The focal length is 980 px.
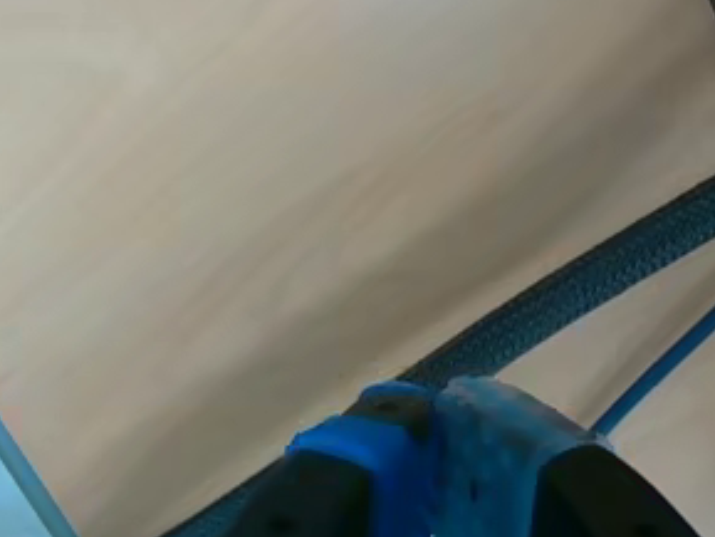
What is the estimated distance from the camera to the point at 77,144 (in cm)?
27.5

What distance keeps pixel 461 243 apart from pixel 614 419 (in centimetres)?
7.1

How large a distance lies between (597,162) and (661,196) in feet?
0.07

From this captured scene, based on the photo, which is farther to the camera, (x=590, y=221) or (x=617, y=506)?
(x=590, y=221)

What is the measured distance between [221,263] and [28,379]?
0.218ft

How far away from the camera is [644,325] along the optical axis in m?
0.29

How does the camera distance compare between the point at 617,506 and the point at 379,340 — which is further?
the point at 379,340

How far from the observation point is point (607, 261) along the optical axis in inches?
10.06

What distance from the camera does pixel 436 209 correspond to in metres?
0.28

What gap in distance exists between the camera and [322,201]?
28.1 cm

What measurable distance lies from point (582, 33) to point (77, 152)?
0.474ft

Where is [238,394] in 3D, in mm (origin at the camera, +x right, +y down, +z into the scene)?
(-35, 38, 286)

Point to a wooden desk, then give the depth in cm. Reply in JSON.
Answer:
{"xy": [263, 144], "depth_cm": 27.8}

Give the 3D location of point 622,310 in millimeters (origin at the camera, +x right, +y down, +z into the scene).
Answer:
(79, 13, 292)

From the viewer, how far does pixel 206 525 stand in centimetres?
26.5

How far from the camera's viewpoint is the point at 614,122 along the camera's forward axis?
0.934ft

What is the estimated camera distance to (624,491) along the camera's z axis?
9.5 cm
